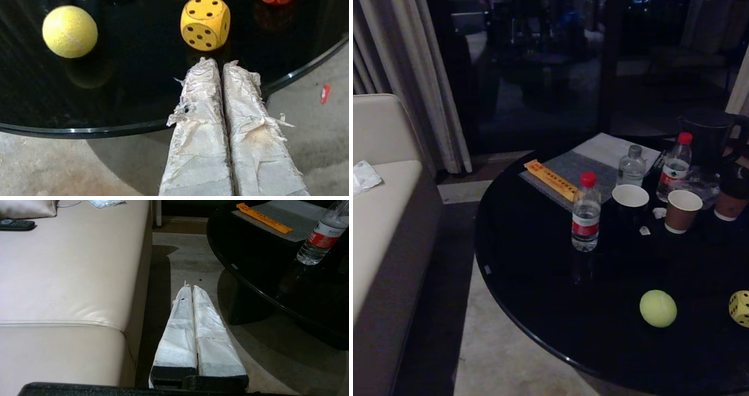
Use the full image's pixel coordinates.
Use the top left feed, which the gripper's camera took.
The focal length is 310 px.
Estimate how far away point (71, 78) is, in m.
0.385
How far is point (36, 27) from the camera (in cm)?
45.6
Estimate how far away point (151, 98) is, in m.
0.353
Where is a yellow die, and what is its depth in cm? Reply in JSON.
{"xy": [205, 22], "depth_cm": 34.8}
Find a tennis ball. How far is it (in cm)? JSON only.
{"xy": [69, 31], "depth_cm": 35.9}
